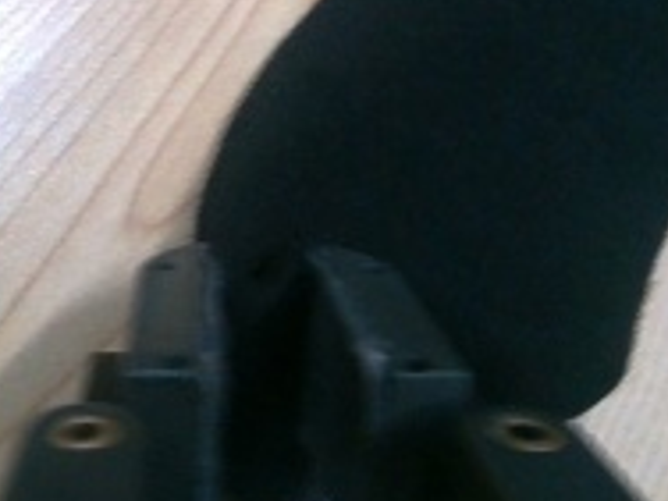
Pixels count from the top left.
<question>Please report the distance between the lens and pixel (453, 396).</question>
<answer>7.5 centimeters</answer>
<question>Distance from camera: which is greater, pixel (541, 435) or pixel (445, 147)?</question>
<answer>Pixel (445, 147)</answer>
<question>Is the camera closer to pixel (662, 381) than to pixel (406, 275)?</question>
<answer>No</answer>
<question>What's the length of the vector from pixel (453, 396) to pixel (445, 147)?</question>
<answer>7.1 centimeters</answer>
